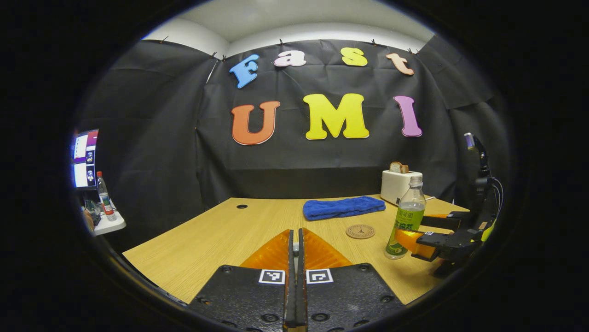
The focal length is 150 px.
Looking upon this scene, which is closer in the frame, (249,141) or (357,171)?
(357,171)

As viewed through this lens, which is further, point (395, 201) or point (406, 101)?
point (406, 101)

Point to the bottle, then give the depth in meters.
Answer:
[407, 221], 0.181 meters

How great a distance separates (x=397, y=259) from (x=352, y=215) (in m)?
0.295

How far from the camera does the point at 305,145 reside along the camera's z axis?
74.2 cm

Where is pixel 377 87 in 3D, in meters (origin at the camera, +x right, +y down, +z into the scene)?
(0.510, -0.569, 0.659)

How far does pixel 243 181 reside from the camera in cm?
79.5

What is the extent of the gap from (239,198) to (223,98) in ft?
2.549

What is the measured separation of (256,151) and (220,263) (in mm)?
660

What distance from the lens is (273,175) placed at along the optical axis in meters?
0.763

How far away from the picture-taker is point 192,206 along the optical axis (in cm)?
73.1

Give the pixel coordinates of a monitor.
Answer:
[85,158]

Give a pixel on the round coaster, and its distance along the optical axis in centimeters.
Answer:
(360, 231), 36.1 centimeters

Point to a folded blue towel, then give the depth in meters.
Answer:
(342,207), 0.506 meters

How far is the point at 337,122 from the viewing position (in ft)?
2.341

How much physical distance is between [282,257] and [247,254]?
0.261 metres

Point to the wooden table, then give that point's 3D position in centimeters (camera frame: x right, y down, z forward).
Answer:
[221, 230], at (-23.6, 22.3, 39.5)

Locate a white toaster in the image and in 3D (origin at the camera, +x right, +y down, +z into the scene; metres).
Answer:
(399, 185), at (0.426, 0.074, 0.480)

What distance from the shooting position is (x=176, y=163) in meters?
0.676

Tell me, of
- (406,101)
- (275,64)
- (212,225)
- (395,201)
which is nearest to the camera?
(212,225)

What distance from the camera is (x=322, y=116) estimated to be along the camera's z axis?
731mm

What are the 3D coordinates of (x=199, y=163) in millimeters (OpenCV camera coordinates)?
(-618, -47, 817)

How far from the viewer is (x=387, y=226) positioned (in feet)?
1.176
